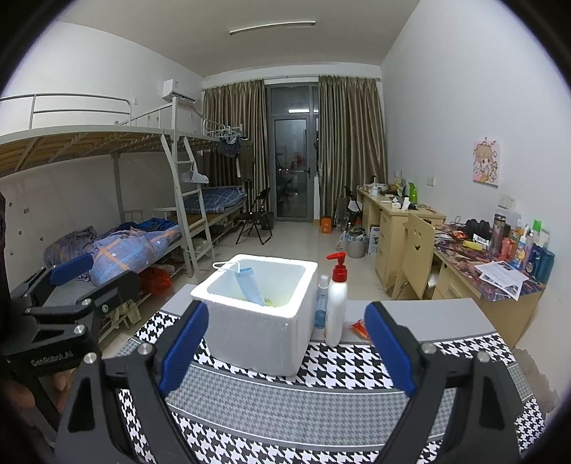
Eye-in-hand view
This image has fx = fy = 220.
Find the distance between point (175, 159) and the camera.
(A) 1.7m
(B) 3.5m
A

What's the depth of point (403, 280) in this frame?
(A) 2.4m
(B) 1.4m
B

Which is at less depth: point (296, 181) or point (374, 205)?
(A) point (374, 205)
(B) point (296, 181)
A

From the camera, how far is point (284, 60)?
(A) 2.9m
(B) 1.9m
A

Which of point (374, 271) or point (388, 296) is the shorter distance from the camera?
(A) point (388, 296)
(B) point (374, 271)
A

